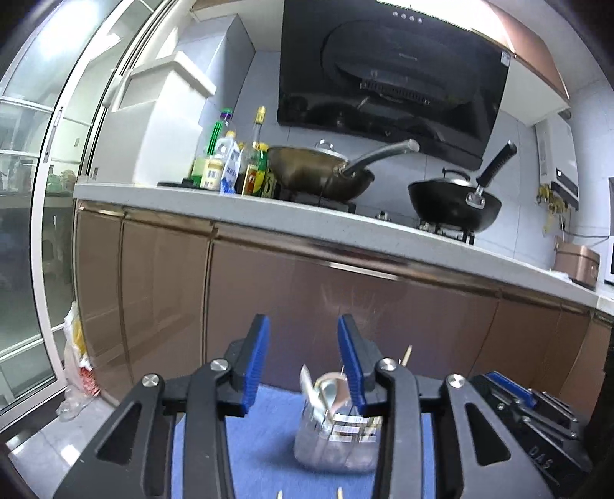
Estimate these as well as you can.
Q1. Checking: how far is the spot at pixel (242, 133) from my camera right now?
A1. 91.9 centimetres

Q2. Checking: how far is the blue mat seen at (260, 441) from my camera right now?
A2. 27.0 centimetres

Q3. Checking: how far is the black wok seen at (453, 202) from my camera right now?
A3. 52.2 centimetres

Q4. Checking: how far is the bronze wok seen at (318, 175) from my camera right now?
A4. 58.0 centimetres

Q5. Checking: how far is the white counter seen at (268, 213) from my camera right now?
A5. 36.5 centimetres

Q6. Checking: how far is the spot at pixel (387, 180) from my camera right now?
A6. 87.7 centimetres

